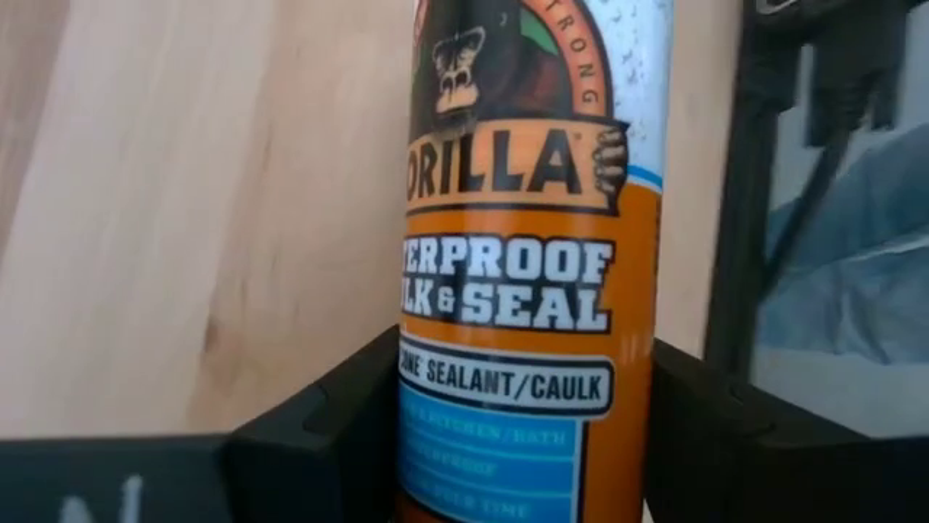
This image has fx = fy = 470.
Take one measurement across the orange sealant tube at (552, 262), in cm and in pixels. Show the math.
True size ≈ 4.1 cm
Opposite edges: (404, 255), (655, 267)
Apparent size = √((655 − 404)² + (267 − 255)²) = 251 px
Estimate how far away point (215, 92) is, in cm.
12.8
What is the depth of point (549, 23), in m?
0.068
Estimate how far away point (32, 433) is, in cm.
11.3
